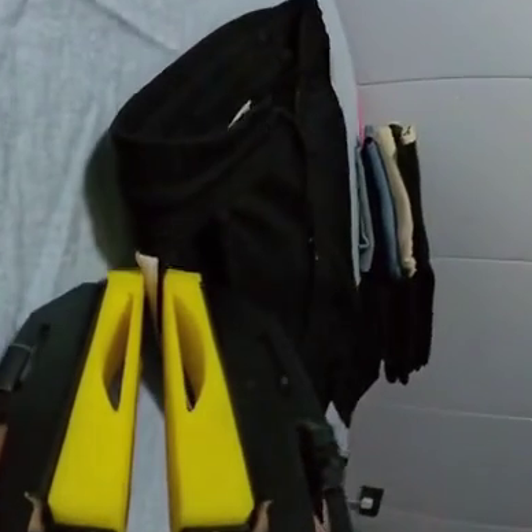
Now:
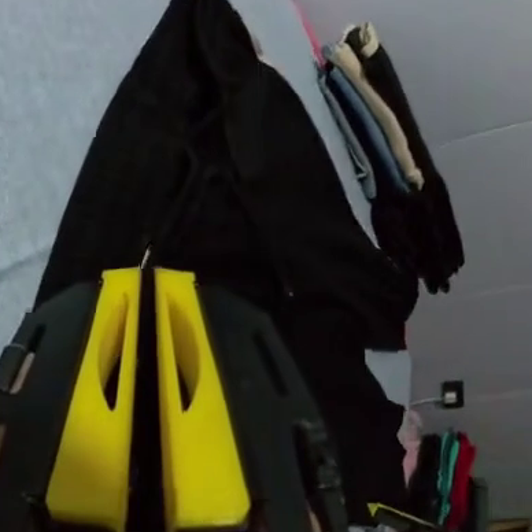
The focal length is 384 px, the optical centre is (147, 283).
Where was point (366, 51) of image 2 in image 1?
[404, 139]
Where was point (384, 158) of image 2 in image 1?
[388, 237]
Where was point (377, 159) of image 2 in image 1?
[381, 236]
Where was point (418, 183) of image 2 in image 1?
[411, 271]
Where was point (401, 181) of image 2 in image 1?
[395, 264]
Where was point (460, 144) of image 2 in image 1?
[455, 263]
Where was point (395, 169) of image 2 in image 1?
[394, 251]
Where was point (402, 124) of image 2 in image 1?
[413, 213]
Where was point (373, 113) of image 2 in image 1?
[392, 193]
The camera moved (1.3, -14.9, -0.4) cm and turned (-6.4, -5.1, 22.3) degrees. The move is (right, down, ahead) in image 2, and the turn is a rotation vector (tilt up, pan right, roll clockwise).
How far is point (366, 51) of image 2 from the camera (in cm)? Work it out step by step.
In image 1: (404, 139)
Lens distortion: too large to triangulate
Depth by eye ~ 66.2 cm
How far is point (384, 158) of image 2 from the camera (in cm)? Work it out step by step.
In image 1: (388, 237)
Lens distortion: too large to triangulate
Depth by eye ~ 78.1 cm
